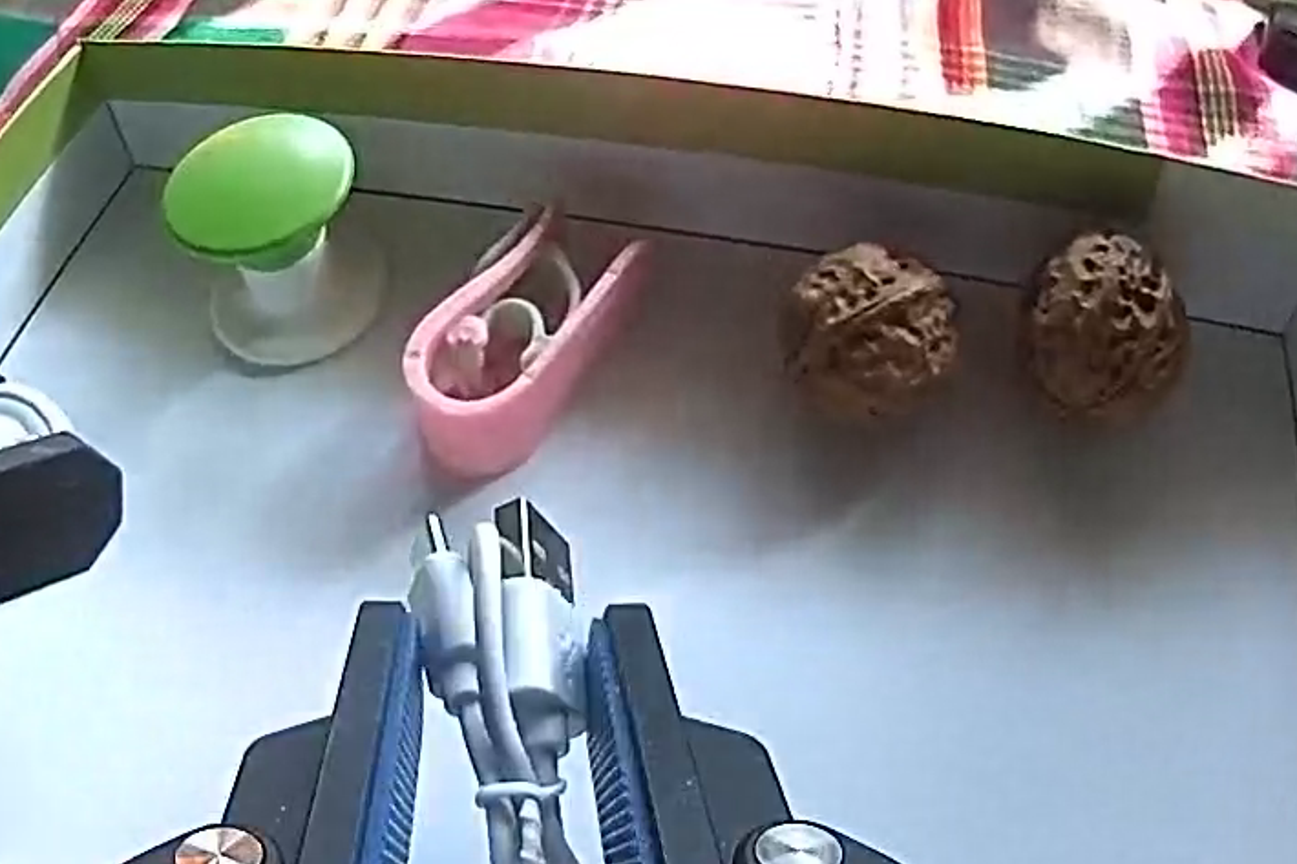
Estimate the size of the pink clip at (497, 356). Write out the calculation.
Physical span ≈ 4.0 cm
Endpoints: (431, 456), (566, 254)
Span in pixels = √((566 - 431)² + (456 - 254)²) = 243 px
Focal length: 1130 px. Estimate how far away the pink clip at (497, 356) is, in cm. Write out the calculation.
Depth = focal length · physical span / span in pixels = 1130 · 4.0 / 243 = 18.6 cm
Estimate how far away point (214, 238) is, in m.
0.174
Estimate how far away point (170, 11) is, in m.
0.276
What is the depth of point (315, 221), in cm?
17.4
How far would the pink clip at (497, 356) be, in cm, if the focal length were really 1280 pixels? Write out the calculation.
Depth = focal length · physical span / span in pixels = 1280 · 4.0 / 243 = 21.1 cm
